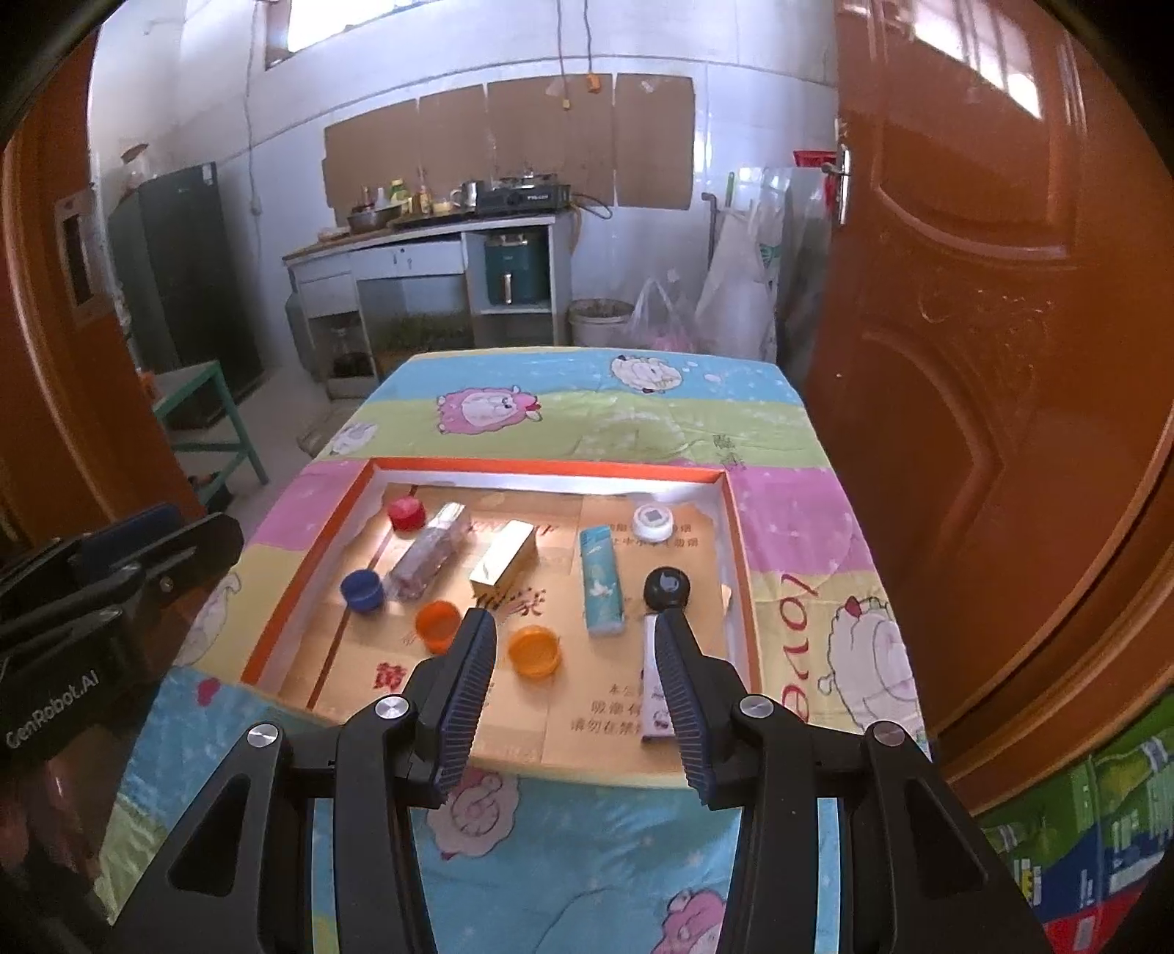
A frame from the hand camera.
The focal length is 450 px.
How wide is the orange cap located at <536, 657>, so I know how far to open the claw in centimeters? In reality, the orange cap located at <536, 657> is 2.9 cm wide.
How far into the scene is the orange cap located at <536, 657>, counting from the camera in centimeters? Along the camera's viewing axis, the orange cap located at <536, 657> is 25.2 cm out.
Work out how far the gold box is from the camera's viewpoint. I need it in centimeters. The depth of the gold box is 30.3 cm.
